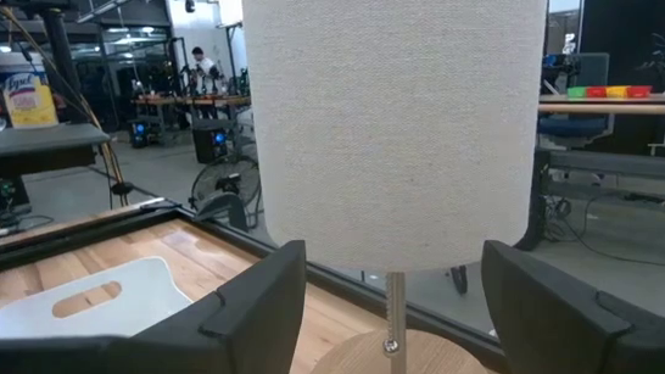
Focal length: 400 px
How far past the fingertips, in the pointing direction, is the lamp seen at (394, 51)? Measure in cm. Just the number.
8.6
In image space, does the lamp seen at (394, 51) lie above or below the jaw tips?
above
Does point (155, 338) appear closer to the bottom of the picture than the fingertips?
yes
